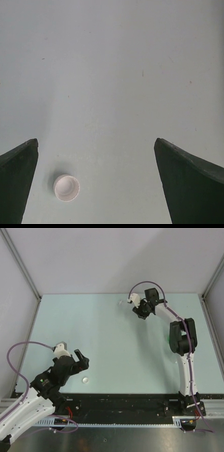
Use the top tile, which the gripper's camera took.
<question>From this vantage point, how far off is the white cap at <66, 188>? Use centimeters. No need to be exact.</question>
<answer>25 centimetres</answer>
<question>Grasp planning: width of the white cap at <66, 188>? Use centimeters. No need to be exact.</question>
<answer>3 centimetres</answer>
